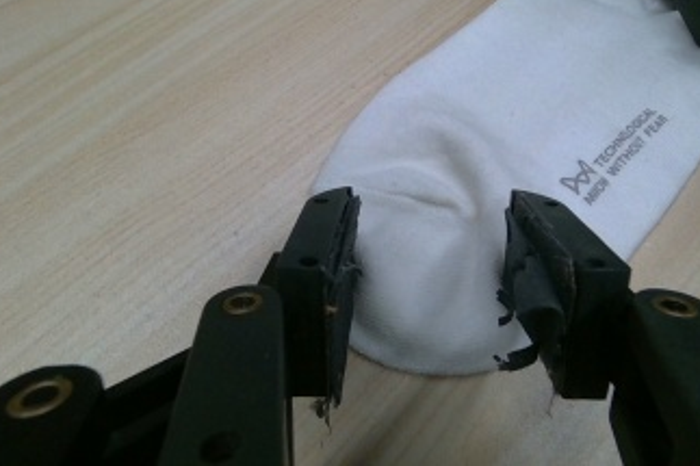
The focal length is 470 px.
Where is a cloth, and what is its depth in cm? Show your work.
Location: (568, 102)
Opposite edges: (462, 30), (643, 238)
Size in the image = √((643 − 462)² + (238 − 30)²) = 276 px
Real size ≈ 8.3 cm
Depth = focal length × real size / size in the image = 470 × 8.3 / 276 = 14.1 cm
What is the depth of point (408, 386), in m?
0.10
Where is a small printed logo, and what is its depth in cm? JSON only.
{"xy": [581, 178], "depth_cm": 12.5}
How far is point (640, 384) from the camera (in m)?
0.06
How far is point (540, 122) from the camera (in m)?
0.14
